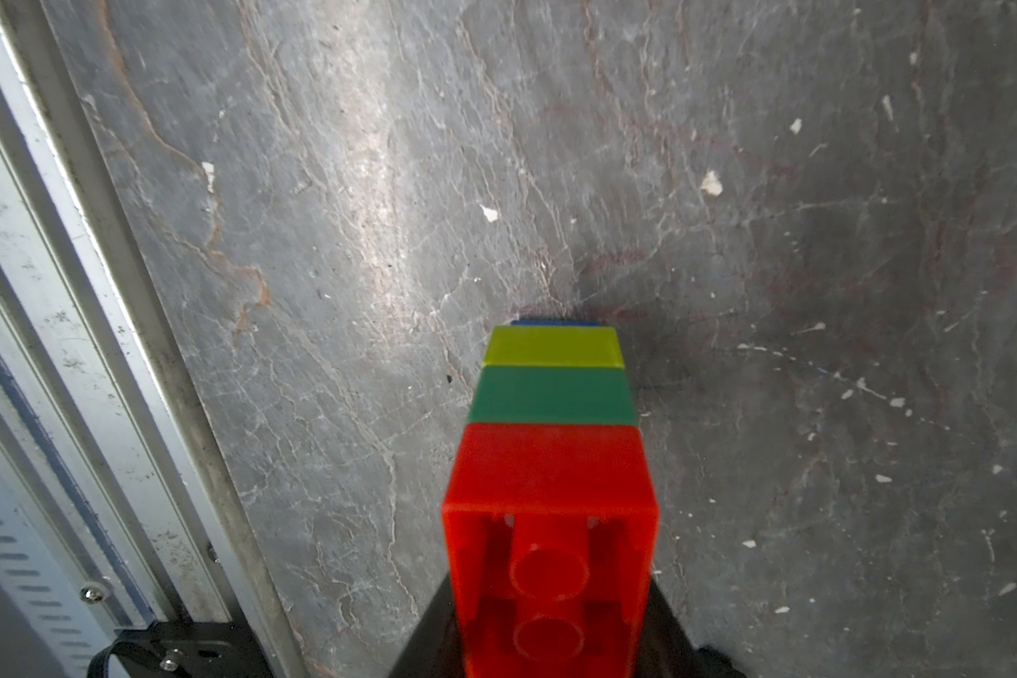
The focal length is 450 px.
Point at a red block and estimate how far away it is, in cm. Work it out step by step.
Pixel: (550, 510)
Opposite edges: (451, 577), (649, 577)
Span in the image = 649 - 451 = 198 px
Real span: about 2.9 cm
Depth = focal length * real span / span in the image = 450 * 2.9 / 198 = 6.6 cm
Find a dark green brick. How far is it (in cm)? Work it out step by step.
Pixel: (524, 394)
Opposite edges: (474, 394), (630, 397)
Span in the image = sqrt((630 - 474)^2 + (397 - 394)^2) = 156 px
Real span: about 2.9 cm
Depth = focal length * real span / span in the image = 450 * 2.9 / 156 = 8.4 cm
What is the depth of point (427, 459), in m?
0.188
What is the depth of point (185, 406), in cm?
18.1
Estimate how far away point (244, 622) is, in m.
0.238
